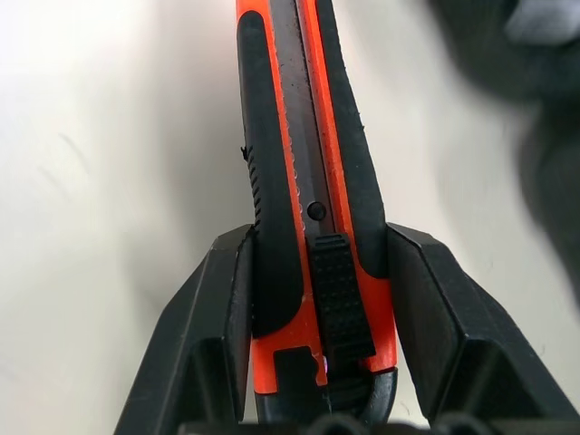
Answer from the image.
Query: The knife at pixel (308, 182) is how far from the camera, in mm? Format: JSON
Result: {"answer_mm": 100}
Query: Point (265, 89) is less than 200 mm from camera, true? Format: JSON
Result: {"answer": true}
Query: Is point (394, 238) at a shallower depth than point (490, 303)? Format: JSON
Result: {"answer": false}
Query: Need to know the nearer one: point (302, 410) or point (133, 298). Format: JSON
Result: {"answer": "point (302, 410)"}
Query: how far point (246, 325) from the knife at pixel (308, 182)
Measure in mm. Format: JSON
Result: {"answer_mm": 43}
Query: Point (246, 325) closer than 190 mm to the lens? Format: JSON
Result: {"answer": true}
